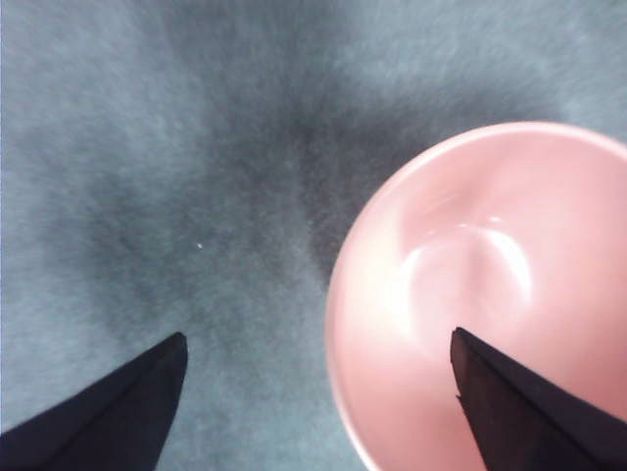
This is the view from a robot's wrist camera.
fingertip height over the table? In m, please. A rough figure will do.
0.06
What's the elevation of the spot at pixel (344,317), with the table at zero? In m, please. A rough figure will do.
0.05
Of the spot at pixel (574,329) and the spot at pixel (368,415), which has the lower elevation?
spot at pixel (574,329)
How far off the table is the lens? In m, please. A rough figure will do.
0.18
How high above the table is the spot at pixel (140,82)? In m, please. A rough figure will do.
0.00
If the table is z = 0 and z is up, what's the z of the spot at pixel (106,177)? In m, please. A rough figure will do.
0.00
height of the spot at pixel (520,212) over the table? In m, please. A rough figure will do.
0.02
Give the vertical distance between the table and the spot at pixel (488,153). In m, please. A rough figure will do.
0.05
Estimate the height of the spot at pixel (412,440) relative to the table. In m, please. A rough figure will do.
0.04
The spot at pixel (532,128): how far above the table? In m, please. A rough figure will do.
0.06
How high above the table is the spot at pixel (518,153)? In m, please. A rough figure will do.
0.05
